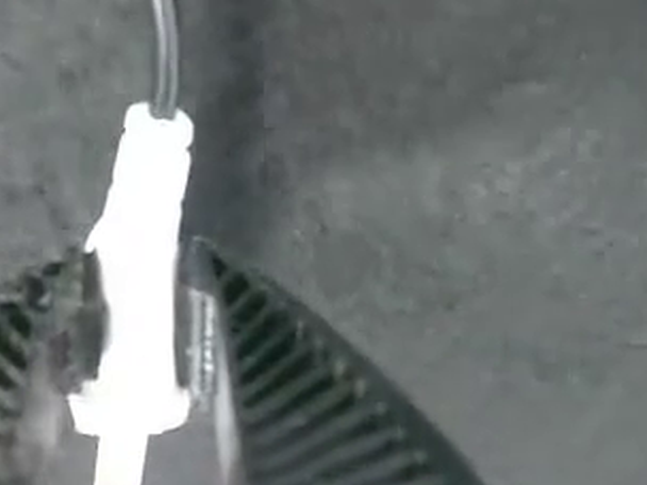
The camera is separated from the point at (343, 209) by 0.137m.
The small white two-prong plug at pixel (130, 311) sits 0.123m from the camera.
Comparing the point at (405, 73) with the point at (386, 456), the nearer to the camera is the point at (386, 456).
Between the point at (628, 192) and the point at (11, 75), the object deeper in the scene is the point at (628, 192).
The distance separating the point at (343, 209) and the point at (628, 192) is roughly 0.039m.
